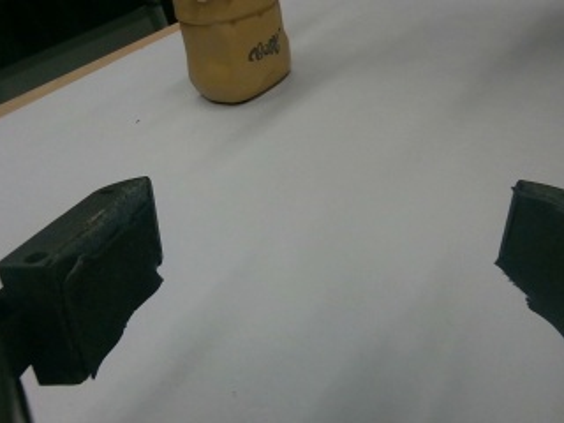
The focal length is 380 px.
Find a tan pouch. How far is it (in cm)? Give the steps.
Location: (237, 46)
Opposite edges: (187, 55), (285, 34)
Apparent size = √((285 − 187)² + (55 − 34)²) = 100 px
Physical size ≈ 7.7 cm
Depth = focal length × physical size / apparent size = 380 × 7.7 / 100 = 29.3 cm
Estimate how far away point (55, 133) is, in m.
0.314
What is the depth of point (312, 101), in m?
0.288
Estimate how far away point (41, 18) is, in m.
1.440
